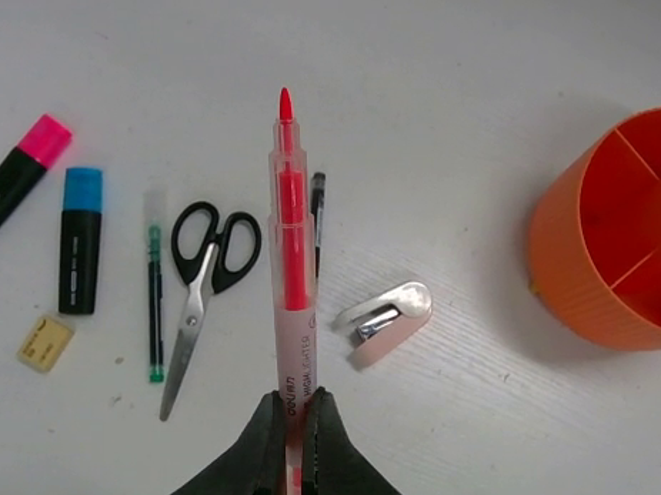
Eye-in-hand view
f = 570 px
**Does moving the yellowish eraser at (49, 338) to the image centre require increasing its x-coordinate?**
Yes.

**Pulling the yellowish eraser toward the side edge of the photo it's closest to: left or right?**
Left.

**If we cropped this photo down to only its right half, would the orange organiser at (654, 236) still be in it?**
Yes.

